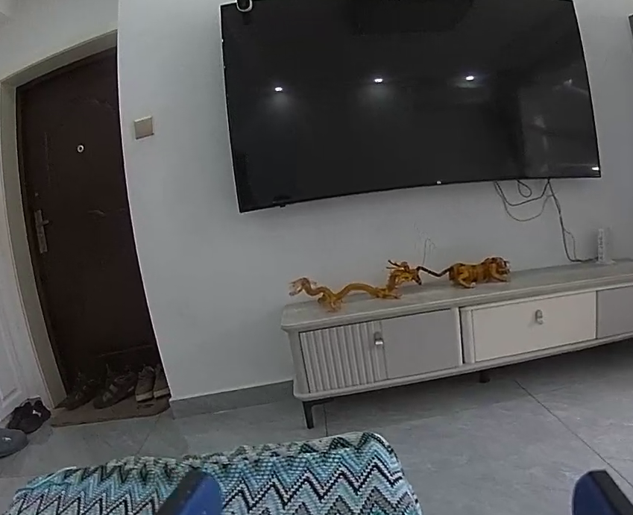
What is the direct line distance between the long low cabinet near column 486, row 319 and the spot at pixel column 187, row 25? No need to be exact. Tell me briefly. Answer "NOT_FOUND" if you can't see it. -> About 6 ft, straight-line.
Please give distance of the dark television near column 411, row 89 from the spot at pixel column 208, row 123. No need to be exact. Answer in a sentence. Answer "NOT_FOUND" if you can't see it. -> My estimate is 3 ft.
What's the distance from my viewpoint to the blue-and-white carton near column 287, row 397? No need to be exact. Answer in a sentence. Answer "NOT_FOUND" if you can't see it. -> NOT_FOUND
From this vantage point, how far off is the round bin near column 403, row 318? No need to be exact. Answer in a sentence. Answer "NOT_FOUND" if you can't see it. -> NOT_FOUND
How far is the spot at pixel column 121, row 497 from me, looking through this camera? No need to be exact. Tell me briefly. -> 2 ft.
